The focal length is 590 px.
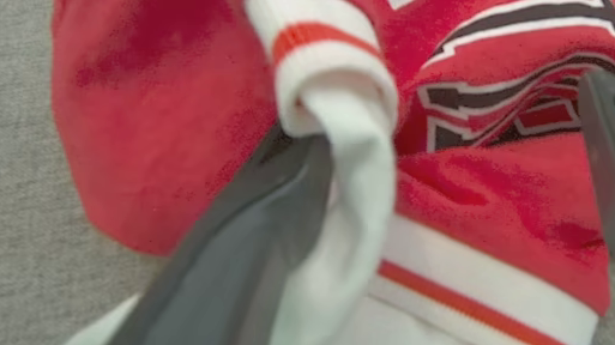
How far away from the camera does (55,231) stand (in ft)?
0.56

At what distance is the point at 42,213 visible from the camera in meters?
0.17

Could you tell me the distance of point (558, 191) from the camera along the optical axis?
131 mm

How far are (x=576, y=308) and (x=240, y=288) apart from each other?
3.43 inches

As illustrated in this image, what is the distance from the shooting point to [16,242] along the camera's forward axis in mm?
171

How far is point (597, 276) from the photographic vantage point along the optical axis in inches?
5.16

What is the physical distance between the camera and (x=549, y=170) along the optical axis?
133 millimetres

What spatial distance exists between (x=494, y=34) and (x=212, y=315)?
0.08 m

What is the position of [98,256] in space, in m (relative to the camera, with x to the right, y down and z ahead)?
(-0.050, 0.020, 0.166)

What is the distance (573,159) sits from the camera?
0.13m

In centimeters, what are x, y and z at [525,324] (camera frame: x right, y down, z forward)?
(4.7, 3.3, 12.7)

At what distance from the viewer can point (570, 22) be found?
0.12 metres

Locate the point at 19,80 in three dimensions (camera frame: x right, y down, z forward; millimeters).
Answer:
(-89, -30, 203)

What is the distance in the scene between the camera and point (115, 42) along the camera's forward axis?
0.12 meters
